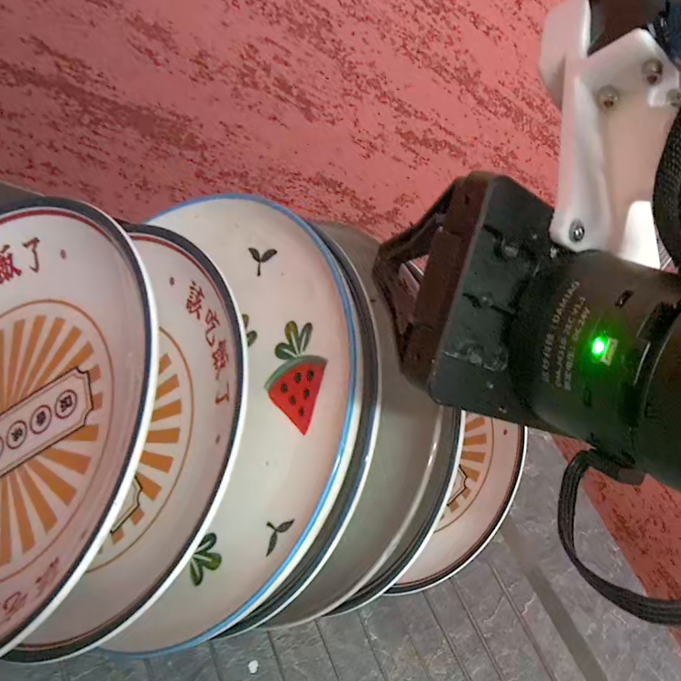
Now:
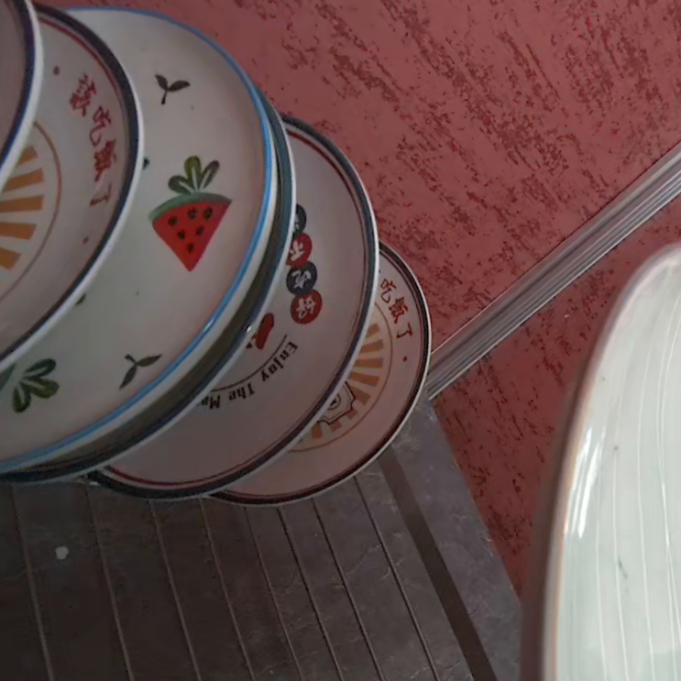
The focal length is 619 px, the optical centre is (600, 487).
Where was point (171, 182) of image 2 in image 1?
[277, 350]
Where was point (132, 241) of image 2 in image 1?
[257, 413]
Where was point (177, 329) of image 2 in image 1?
[304, 491]
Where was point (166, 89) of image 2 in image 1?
[259, 260]
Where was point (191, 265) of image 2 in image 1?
[304, 428]
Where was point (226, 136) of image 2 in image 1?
[313, 294]
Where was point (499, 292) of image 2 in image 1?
hidden
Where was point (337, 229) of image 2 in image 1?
hidden
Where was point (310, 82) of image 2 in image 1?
[383, 165]
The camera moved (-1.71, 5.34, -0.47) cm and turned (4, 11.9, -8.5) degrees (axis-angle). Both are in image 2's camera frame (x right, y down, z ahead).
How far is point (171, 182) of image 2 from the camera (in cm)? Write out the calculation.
Match in image 1: (277, 350)
Lens distortion: small, but non-square pixels can throw off triangulation
Depth ≈ 25.9 cm
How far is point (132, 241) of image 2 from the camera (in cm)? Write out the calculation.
Match in image 1: (257, 413)
Lens distortion: small, but non-square pixels can throw off triangulation
Depth ≈ 25.1 cm
